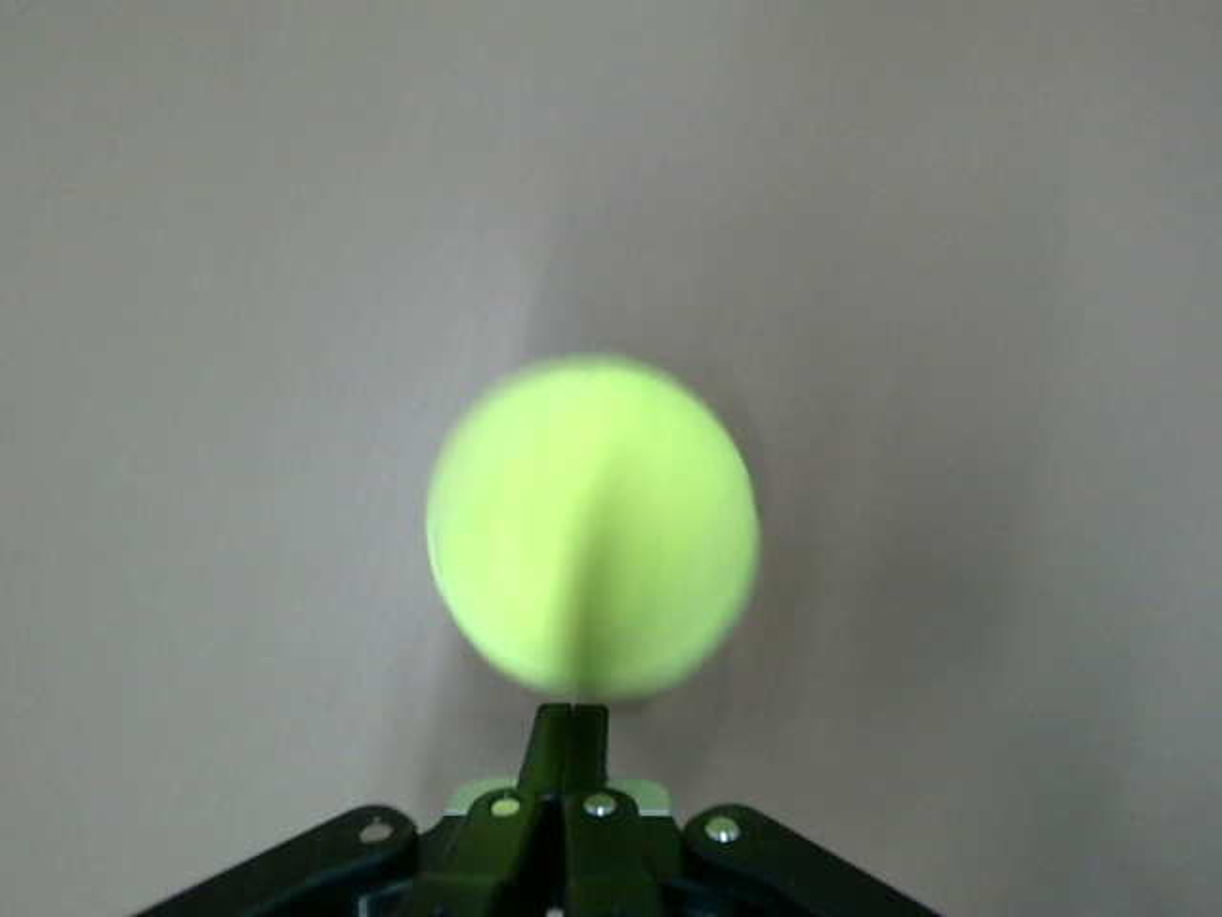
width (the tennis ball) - 76mm
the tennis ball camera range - 160mm
